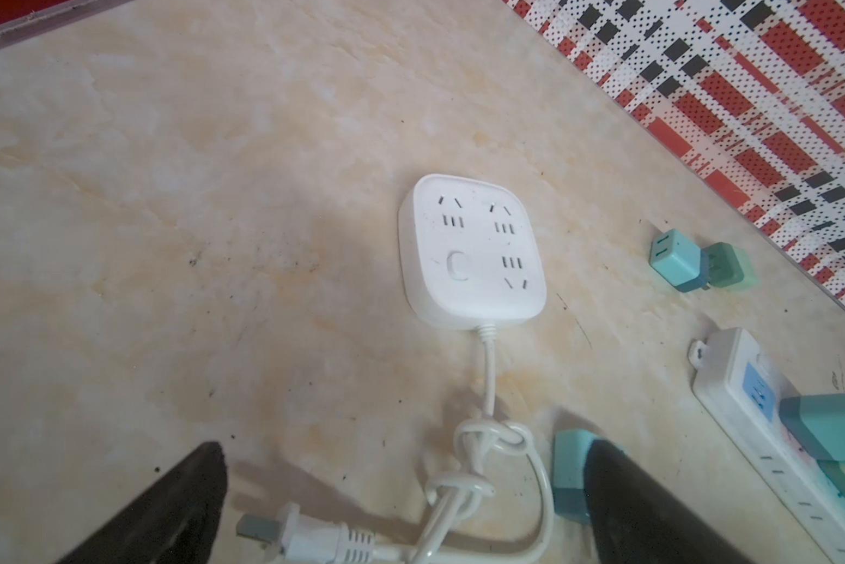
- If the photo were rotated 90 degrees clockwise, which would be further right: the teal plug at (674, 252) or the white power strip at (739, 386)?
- the teal plug
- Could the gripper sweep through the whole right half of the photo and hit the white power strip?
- yes
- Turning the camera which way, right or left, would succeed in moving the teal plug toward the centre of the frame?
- right
